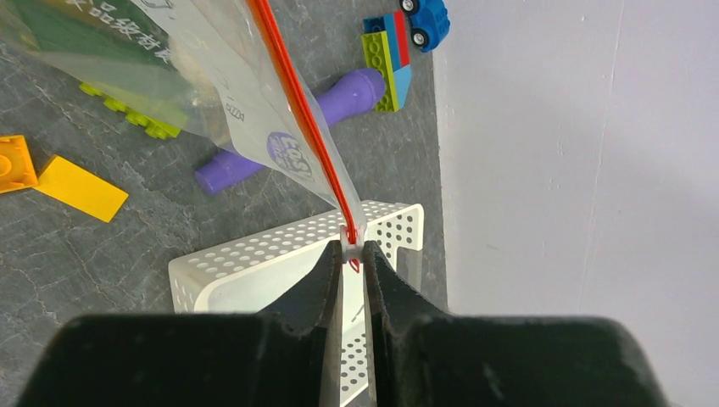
Q1. What's the camera's distance to the bench at (127, 263) (mm)? A rough figure will do.
A1. Around 291 mm

Q2. i need the depth for the white basket at (254, 267)
Answer in mm. A rough figure will do.
A2. Around 282 mm

Q3. Which is at less depth: the point at (381, 166) or the point at (153, 165)?
A3. The point at (153, 165)

Q4. Give the depth of the point at (682, 197) relative to the camera. Answer in mm. A rough figure will do.
A4. Around 460 mm

Q5. What's the camera depth reading for the point at (357, 237) (mm)? A rough figure will do.
A5. Around 140 mm

Q6. From this vantage point, how far off is the point at (397, 180) (mm)? A rough figure will do.
A6. Around 552 mm

Q7. Give the depth of the point at (67, 264) relative to the camera. Answer in mm. A rough figure will do.
A7. Around 261 mm

Q8. Say how far the point at (381, 166) is from the bench at (127, 263). Answer in mm. A rough figure will do.
A8. Around 327 mm

